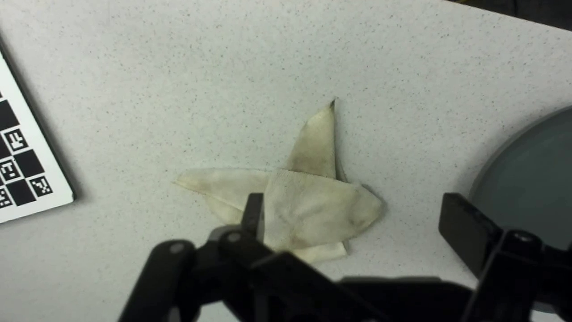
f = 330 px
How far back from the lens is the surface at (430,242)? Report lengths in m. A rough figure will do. 0.40 m.
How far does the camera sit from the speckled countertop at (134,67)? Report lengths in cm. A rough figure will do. 36 cm.
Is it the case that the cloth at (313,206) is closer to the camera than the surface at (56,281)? Yes.
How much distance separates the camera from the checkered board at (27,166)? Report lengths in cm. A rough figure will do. 40 cm.
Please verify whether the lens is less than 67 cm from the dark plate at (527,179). Yes.
